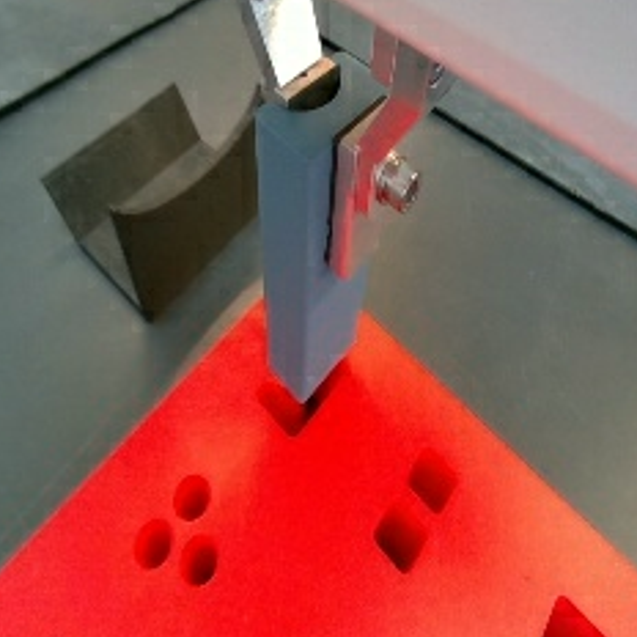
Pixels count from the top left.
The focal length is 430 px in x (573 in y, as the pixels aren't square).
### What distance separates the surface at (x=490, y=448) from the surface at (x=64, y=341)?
25cm.

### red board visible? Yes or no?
Yes.

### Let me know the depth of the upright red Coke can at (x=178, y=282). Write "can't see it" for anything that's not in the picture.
can't see it

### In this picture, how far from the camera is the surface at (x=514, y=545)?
18cm.

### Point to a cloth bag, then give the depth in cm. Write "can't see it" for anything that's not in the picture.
can't see it

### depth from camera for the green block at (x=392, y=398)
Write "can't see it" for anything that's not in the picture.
can't see it

